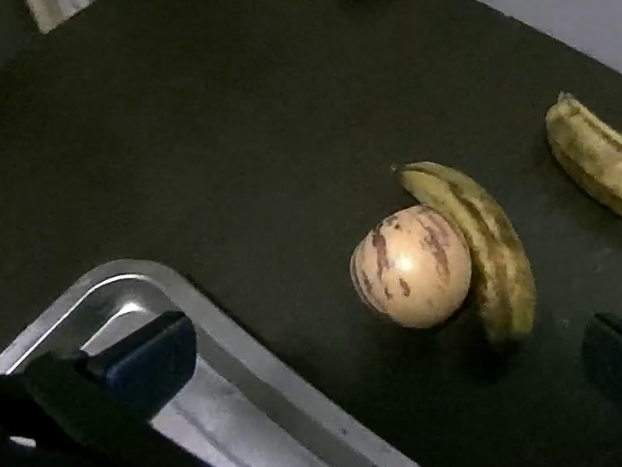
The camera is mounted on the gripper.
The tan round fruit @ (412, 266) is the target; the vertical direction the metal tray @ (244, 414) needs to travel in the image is up.
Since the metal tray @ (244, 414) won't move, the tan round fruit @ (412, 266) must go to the left in the image to meet it.
